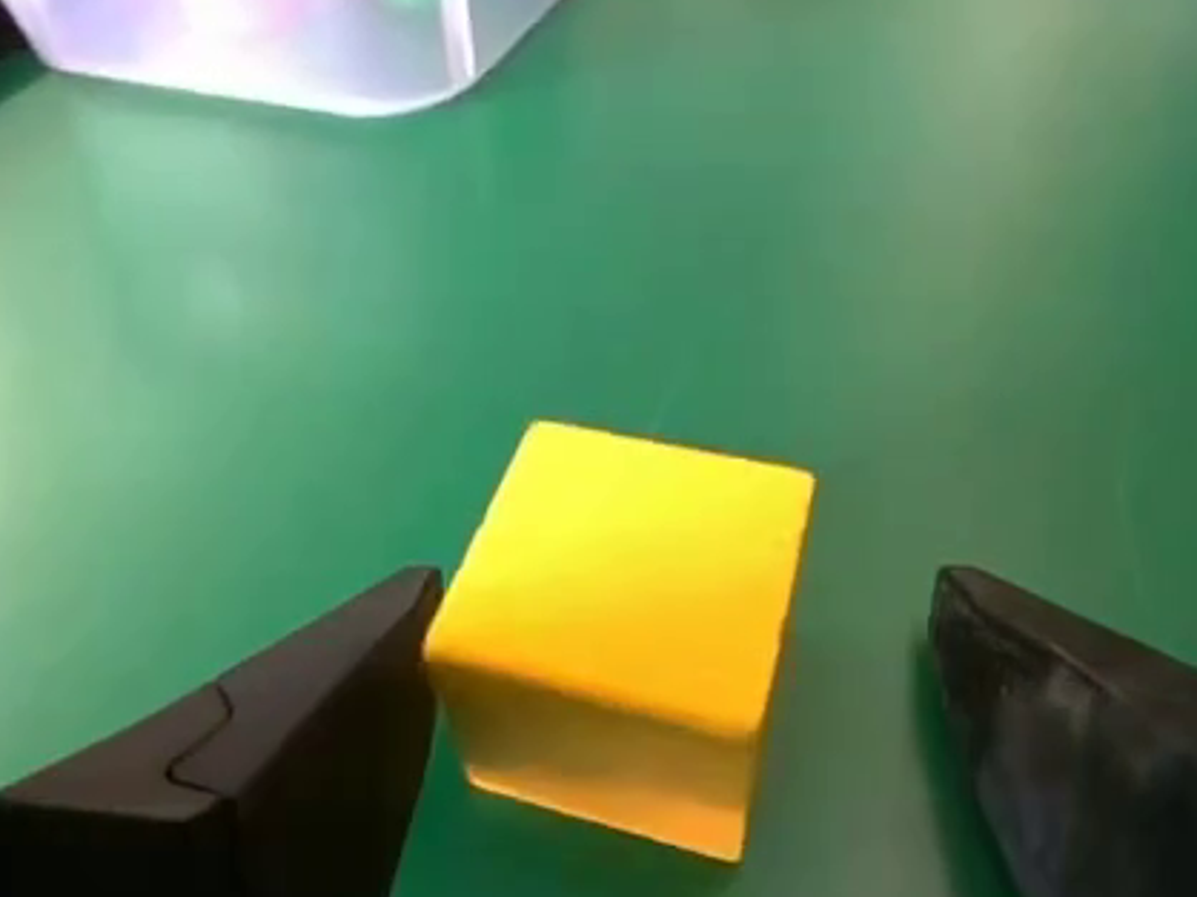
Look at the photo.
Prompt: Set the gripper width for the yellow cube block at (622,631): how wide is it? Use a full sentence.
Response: The real width of the yellow cube block at (622,631) is roughly 2.8 cm.

